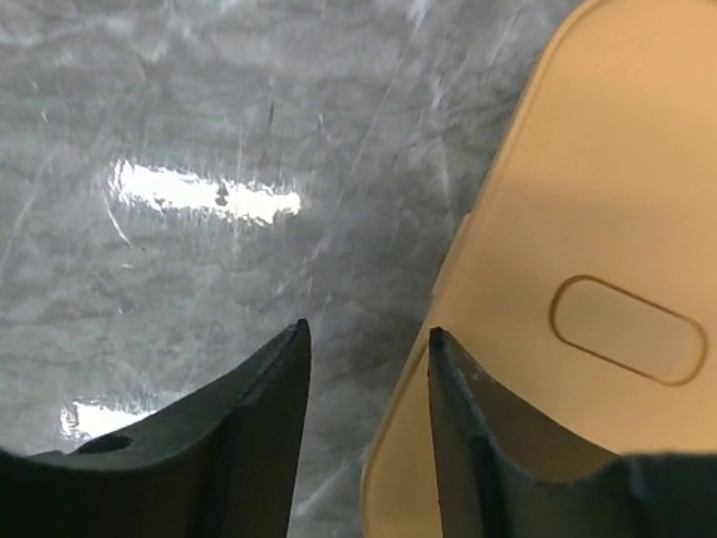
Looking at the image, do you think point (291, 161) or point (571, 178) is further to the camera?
point (291, 161)

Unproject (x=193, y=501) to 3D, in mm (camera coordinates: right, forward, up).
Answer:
(-19, 66, -26)

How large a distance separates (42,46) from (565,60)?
16.2 cm

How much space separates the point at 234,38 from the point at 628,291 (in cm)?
14.7

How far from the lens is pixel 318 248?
201mm

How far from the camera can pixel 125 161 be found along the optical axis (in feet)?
0.640

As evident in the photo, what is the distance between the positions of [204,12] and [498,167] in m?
0.111

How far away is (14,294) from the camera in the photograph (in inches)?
7.70

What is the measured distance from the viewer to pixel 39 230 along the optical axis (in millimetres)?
195

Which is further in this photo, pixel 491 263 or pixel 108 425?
pixel 108 425

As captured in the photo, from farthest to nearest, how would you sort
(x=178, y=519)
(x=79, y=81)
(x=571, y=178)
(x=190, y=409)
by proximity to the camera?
(x=79, y=81) > (x=571, y=178) > (x=190, y=409) > (x=178, y=519)

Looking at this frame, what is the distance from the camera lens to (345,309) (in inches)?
8.01

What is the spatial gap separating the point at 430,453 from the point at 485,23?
14.4 centimetres

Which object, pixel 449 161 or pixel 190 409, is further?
pixel 449 161

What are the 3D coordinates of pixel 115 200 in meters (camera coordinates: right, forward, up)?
(-0.080, 0.196, 0.023)

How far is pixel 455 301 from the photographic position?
0.515 feet

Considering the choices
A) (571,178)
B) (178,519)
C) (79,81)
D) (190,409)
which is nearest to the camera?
(178,519)

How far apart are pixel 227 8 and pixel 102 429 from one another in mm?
147

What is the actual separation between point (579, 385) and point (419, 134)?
0.321 feet

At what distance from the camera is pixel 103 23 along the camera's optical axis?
7.54 inches

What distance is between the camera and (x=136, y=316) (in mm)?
199

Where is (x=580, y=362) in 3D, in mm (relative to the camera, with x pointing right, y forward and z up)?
(62, 158, -26)

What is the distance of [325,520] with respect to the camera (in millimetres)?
208
